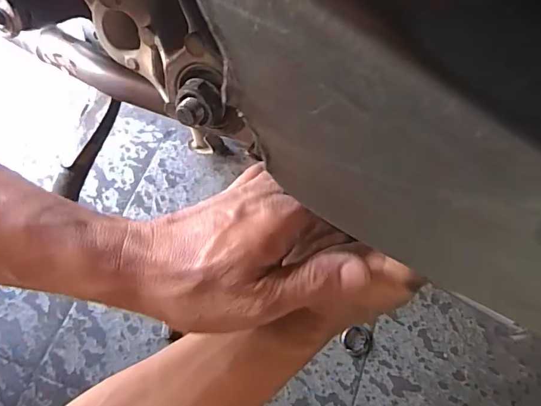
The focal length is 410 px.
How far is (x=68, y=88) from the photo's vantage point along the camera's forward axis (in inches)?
23.79

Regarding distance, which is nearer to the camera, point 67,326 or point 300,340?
point 300,340

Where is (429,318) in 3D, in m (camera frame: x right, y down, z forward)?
(0.157, 0.114, 0.400)

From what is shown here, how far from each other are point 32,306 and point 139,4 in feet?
1.21

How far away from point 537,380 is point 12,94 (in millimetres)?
716

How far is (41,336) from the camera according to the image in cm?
42.4

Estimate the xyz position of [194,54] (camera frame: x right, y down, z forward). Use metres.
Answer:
(-0.030, -0.058, 0.163)

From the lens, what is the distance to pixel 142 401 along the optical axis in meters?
0.23

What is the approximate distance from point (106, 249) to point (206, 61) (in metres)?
0.10

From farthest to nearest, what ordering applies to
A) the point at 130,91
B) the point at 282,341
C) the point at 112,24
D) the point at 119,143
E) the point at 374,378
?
the point at 119,143
the point at 374,378
the point at 130,91
the point at 282,341
the point at 112,24

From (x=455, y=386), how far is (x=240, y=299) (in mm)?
280

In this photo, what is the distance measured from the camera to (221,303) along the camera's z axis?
0.672 ft

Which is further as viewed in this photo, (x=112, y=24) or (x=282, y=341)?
(x=282, y=341)

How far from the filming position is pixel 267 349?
0.794 ft

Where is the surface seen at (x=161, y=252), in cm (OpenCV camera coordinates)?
(-5.5, 2.5, 20.9)

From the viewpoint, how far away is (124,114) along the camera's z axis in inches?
20.52

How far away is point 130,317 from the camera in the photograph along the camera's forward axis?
0.42 metres

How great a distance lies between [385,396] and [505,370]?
0.12 metres

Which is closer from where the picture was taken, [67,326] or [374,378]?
[374,378]

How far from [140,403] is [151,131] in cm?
35.1

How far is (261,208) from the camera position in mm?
221

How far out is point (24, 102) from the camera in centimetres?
59.1

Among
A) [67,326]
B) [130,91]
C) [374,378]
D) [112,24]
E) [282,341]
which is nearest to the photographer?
[112,24]
